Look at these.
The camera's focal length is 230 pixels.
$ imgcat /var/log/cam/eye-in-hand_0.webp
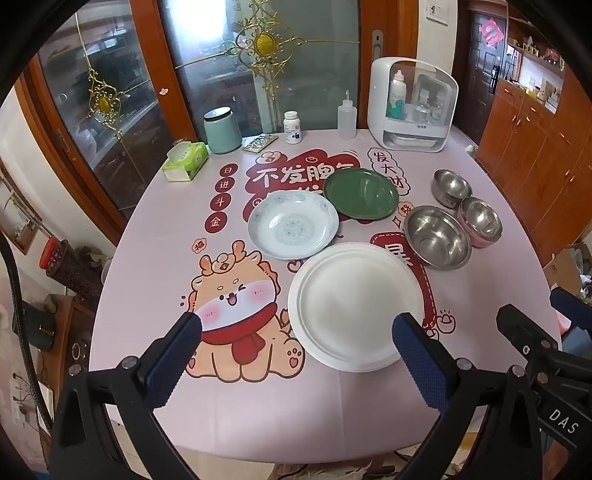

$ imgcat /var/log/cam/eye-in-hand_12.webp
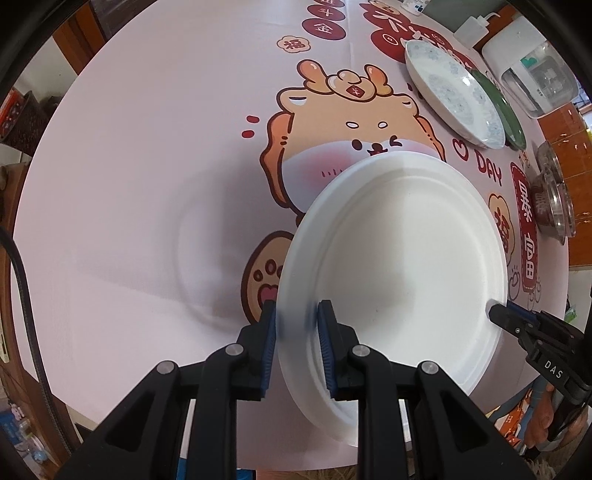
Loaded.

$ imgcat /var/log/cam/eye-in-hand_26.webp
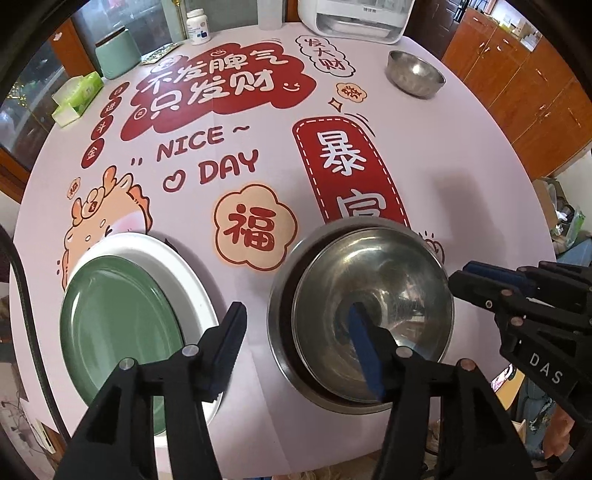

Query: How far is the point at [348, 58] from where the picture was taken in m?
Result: It's 0.325 meters away.
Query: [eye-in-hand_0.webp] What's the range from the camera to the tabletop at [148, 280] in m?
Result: Maybe 0.426 meters.
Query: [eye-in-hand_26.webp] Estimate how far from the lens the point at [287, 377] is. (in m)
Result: Looks like 0.137 meters.
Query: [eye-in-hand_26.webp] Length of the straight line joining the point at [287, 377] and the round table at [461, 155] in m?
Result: approx 0.389 meters
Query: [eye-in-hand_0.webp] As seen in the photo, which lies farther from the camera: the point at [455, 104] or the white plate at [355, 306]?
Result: The point at [455, 104] sits farther back.
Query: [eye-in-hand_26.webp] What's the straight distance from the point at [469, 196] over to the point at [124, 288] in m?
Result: It's about 0.428 meters.
